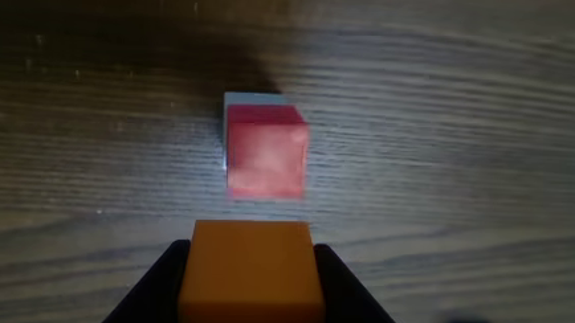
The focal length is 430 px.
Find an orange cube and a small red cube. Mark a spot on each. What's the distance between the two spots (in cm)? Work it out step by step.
Orange cube: pixel (249, 299), depth ≈ 7.6 cm
Small red cube: pixel (268, 127), depth ≈ 13.1 cm
Offset in the image plane ≈ 2.9 cm
Depth offset = 13.1 - 7.6 = 5.5 cm
Straight-line distance = √(offset in the image plane² + depth offset²) = √(2.9² + 5.5²) = 6.2 cm
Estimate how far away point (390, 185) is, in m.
0.202
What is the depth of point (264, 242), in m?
0.090
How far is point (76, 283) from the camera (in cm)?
20.4
